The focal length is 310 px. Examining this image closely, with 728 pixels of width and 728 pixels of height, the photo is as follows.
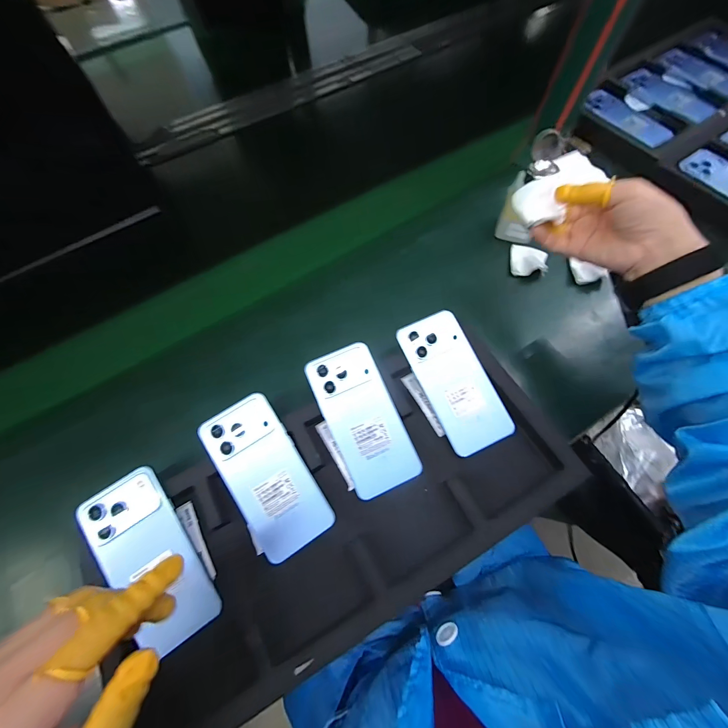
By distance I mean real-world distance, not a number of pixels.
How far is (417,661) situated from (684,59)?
3.507 feet

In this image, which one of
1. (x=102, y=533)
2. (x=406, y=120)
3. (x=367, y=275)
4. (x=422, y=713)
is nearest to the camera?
(x=422, y=713)

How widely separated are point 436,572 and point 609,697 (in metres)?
0.136

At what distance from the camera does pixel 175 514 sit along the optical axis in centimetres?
32.1

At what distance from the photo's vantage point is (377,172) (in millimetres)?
1097

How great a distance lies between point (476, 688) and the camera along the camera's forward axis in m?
0.197

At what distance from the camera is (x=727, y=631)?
16.0 cm

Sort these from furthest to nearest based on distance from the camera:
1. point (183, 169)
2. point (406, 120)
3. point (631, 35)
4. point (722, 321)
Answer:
point (631, 35) → point (406, 120) → point (183, 169) → point (722, 321)

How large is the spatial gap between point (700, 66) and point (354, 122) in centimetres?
83.4

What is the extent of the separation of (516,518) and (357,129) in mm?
1197

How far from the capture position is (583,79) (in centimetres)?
40.5

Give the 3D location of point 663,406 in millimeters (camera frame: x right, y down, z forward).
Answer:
(282, 40, 294)

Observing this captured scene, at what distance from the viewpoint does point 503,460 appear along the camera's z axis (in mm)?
340

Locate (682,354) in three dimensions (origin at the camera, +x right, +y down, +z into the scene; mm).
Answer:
(268, -8, 262)

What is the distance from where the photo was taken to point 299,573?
0.996 feet

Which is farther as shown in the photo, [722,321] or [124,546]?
[124,546]

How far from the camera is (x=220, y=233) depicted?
3.413 feet

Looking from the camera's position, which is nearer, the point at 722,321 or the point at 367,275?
the point at 722,321

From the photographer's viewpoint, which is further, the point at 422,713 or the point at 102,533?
the point at 102,533

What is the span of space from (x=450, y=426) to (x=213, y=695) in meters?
0.321

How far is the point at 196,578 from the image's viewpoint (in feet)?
0.989

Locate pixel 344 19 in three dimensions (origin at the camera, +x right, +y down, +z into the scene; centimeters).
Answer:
(-5.8, -103.0, 93.1)

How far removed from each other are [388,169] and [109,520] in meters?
1.215
